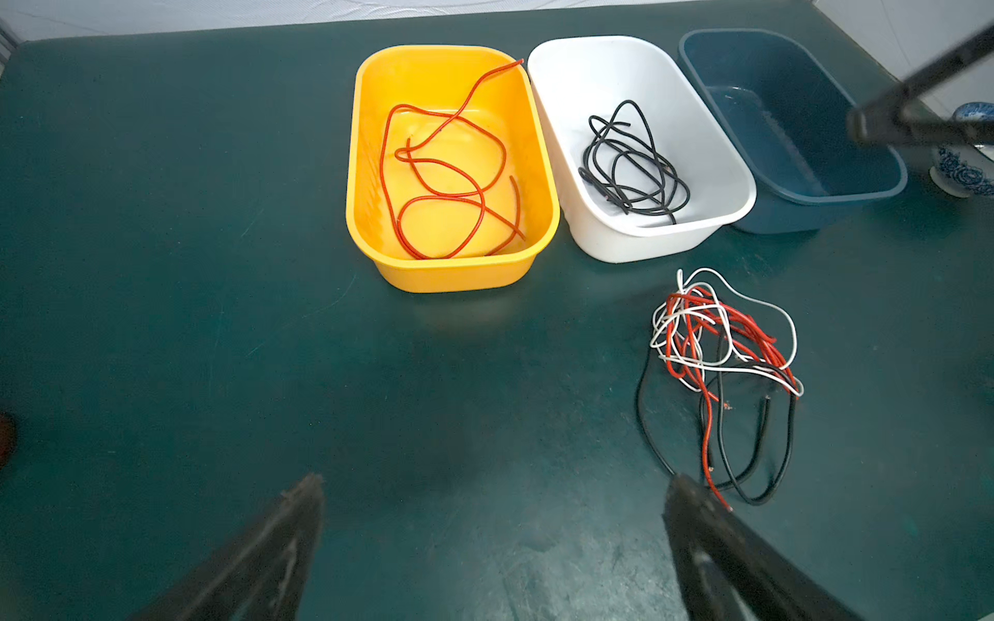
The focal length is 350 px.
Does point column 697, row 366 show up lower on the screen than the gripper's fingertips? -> no
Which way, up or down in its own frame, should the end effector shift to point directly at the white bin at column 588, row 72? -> up
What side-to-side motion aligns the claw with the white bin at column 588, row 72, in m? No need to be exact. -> right 0.12 m
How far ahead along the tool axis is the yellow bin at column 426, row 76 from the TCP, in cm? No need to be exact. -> 37 cm
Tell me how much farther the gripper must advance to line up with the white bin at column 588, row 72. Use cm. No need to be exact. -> 41 cm
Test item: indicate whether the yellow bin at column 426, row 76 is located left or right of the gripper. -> left
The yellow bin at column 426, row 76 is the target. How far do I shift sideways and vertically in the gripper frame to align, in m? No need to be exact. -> left 0.06 m, then up 0.12 m
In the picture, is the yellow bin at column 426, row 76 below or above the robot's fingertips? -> above
